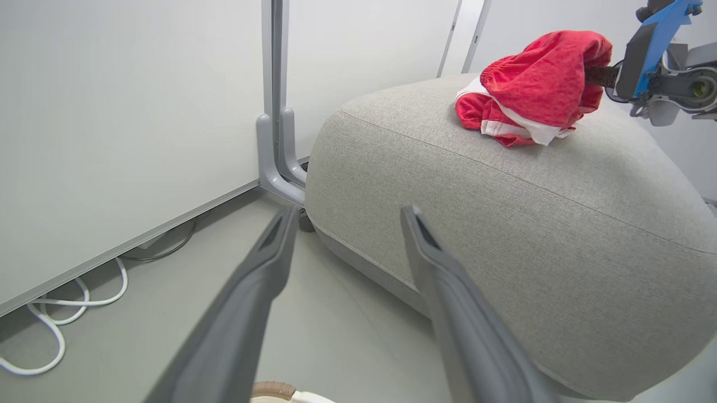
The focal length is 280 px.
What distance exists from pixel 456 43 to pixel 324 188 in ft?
4.137

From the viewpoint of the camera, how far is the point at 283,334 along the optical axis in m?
0.456

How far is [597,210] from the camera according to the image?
0.271 meters

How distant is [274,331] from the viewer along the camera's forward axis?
1.502ft

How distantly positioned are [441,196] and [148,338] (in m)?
0.492

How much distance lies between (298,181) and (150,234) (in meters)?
0.335

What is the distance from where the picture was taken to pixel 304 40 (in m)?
0.622

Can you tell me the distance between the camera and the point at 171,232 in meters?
0.596

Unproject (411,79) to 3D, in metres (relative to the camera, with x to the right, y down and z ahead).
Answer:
(0.239, -0.489, 1.175)

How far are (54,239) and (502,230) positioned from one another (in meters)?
0.603

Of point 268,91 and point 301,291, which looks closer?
point 301,291

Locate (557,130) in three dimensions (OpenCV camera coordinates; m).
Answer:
(0.222, -0.069, 0.297)

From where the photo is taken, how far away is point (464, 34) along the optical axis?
1.293 metres

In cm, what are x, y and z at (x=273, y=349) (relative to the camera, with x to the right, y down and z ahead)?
(-13.2, 25.1, 43.3)

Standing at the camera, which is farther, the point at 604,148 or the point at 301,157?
the point at 301,157

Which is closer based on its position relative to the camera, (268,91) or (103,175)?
(103,175)

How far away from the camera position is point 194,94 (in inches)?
18.30

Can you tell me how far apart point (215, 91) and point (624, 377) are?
2.337 feet

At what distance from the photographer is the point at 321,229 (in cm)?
51.0

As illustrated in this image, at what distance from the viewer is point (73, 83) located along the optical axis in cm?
32.6

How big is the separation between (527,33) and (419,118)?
1108 mm

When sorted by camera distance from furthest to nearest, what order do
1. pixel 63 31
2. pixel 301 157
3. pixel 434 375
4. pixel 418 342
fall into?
1. pixel 301 157
2. pixel 418 342
3. pixel 434 375
4. pixel 63 31

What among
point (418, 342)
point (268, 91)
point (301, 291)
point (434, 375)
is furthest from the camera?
point (268, 91)
